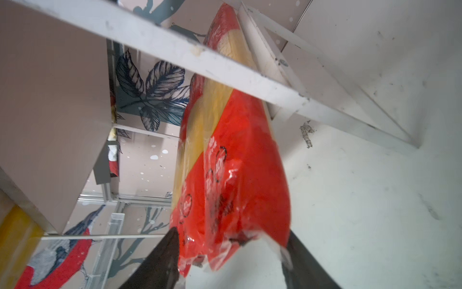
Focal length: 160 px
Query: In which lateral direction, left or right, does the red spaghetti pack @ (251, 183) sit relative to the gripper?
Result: right
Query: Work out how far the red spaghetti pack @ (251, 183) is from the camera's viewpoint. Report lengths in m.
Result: 0.072 metres
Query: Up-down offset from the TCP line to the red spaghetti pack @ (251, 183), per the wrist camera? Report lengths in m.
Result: 0.040 metres up
